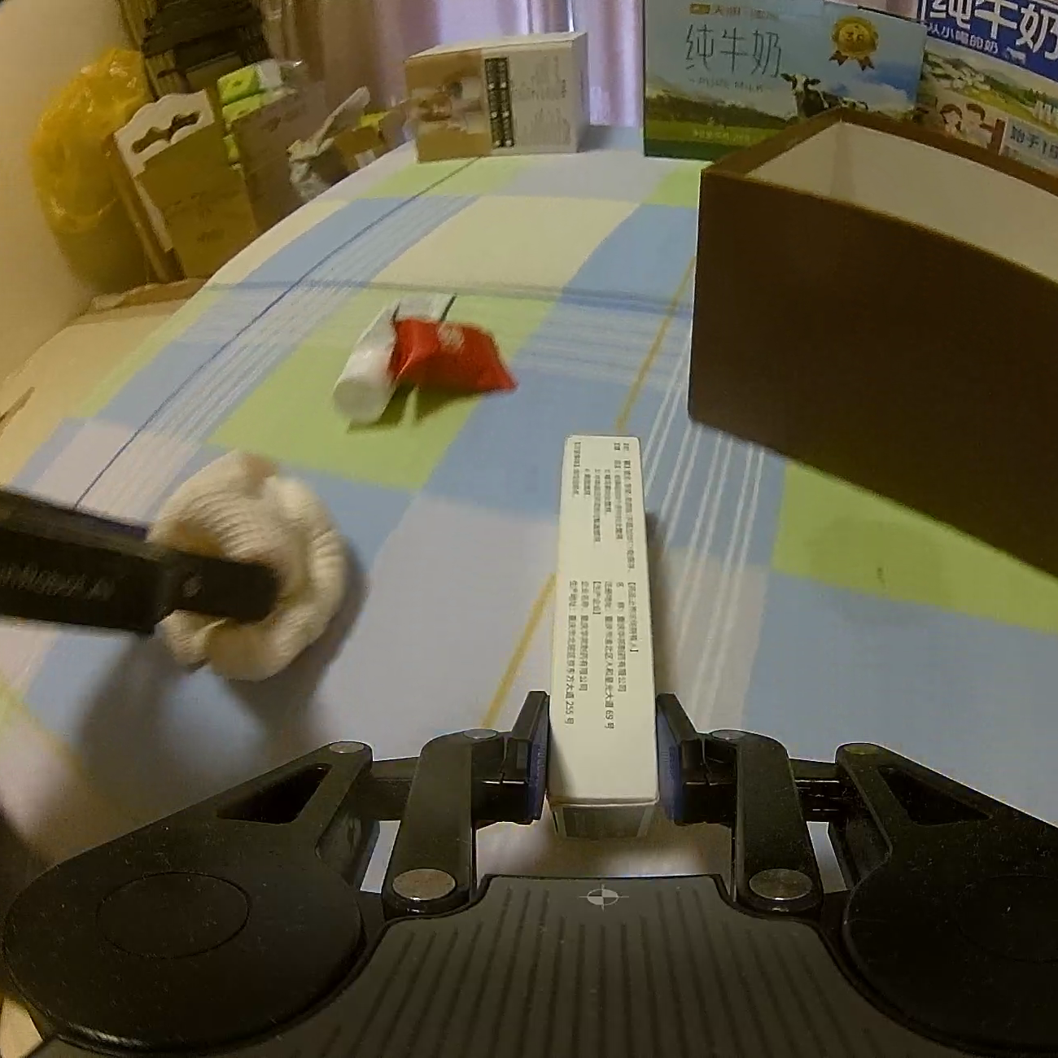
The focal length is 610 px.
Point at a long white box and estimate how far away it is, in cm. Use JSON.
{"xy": [605, 620], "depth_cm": 13.7}
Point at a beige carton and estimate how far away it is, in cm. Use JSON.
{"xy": [499, 99], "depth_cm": 48.3}
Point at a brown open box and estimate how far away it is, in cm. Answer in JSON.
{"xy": [971, 360], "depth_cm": 17.0}
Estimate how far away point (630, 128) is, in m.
0.595
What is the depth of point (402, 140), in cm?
92.4
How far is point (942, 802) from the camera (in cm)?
7.0
